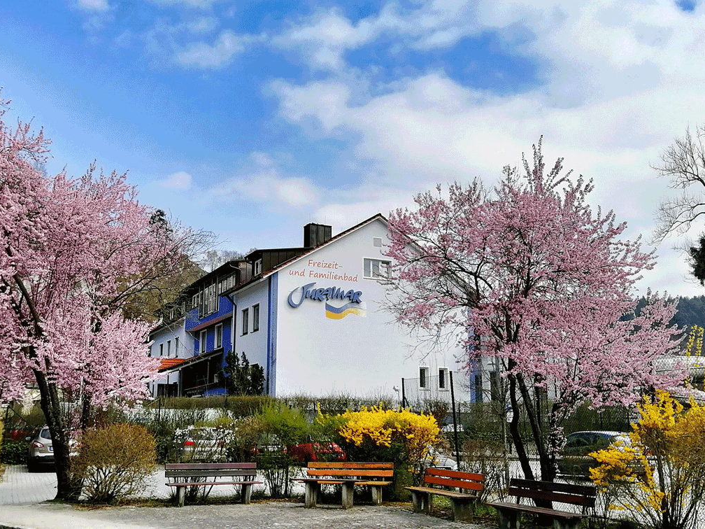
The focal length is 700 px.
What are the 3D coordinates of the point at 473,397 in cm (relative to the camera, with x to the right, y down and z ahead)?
(581, 640, 3386)

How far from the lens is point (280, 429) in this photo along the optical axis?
1499cm

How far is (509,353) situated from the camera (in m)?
11.4

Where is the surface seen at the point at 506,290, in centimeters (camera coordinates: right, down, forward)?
(260, 43, 1188)

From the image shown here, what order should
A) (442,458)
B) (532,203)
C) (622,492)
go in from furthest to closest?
(442,458)
(532,203)
(622,492)

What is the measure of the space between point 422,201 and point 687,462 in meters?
6.39

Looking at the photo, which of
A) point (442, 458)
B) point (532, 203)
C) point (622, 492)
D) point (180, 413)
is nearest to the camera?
point (622, 492)

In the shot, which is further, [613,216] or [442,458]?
[442,458]

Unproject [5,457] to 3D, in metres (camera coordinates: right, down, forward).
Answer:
(-12.32, 6.84, 24.15)

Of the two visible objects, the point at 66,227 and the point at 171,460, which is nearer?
the point at 66,227

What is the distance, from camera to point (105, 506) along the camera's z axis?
12.7m

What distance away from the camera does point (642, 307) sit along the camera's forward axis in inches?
485

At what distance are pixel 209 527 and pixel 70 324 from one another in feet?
18.3

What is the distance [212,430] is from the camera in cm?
1737

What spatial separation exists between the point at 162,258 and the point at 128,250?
322 cm

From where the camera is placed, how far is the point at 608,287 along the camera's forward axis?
1170cm

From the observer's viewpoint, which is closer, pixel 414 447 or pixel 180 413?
pixel 414 447

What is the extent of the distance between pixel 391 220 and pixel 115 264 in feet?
21.9

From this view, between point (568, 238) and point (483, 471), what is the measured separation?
14.7ft

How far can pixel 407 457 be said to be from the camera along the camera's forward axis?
14.1 m

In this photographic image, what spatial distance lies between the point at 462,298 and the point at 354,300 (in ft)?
77.5

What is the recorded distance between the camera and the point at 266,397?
28.1 m

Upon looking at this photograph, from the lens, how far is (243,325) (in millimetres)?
38297
